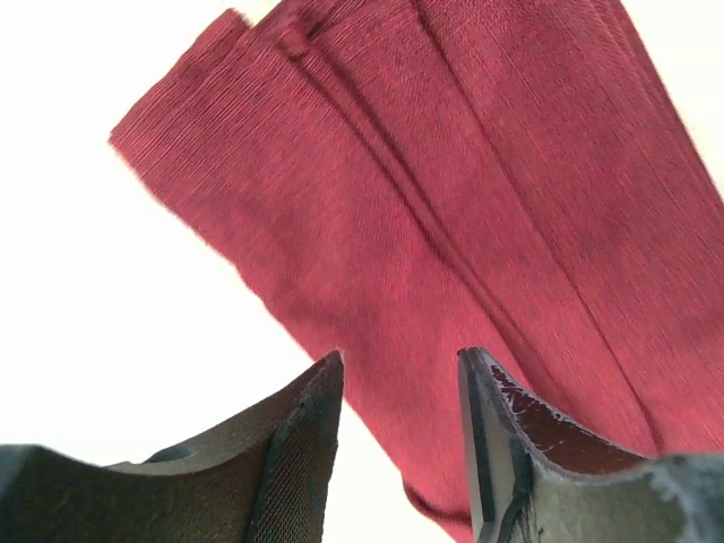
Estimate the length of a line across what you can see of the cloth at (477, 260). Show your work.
Actual size ≈ 15.5 cm
Opposite edges: (307, 349), (694, 149)
Apparent size = sqrt((694 - 307)^2 + (349 - 149)^2) = 436 px
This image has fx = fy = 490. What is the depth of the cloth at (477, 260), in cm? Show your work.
Depth = focal length * actual size / apparent size = 490 * 15.5 / 436 = 17.4 cm
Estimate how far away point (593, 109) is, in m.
0.154
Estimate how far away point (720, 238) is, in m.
0.163
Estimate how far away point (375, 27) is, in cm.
14.8
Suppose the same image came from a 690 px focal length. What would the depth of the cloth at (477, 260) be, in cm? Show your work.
Depth = focal length * actual size / apparent size = 690 * 15.5 / 436 = 24.5 cm
